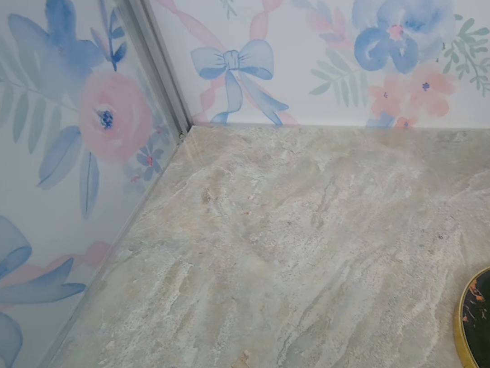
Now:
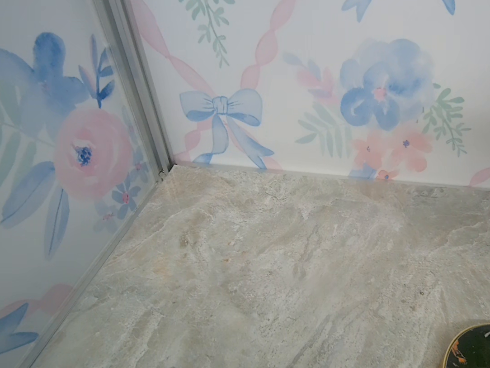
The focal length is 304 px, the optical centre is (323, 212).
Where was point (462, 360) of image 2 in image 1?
[480, 298]
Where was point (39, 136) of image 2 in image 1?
[62, 101]
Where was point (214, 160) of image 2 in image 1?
[230, 118]
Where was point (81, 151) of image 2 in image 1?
[103, 115]
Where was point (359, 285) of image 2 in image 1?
[376, 232]
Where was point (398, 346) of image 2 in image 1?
[415, 287]
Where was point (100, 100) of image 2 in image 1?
[115, 63]
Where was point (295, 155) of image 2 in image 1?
[310, 108]
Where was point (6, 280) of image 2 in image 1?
[51, 237]
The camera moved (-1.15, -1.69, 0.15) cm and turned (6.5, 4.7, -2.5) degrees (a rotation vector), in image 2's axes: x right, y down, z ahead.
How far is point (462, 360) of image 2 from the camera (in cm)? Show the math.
In image 1: (480, 298)
Lens distortion: small, but non-square pixels can throw off triangulation
Depth by eye: about 30.9 cm
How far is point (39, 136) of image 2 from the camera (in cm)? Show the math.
In image 1: (62, 101)
Lens distortion: small, but non-square pixels can throw off triangulation
Depth by eye: about 35.2 cm
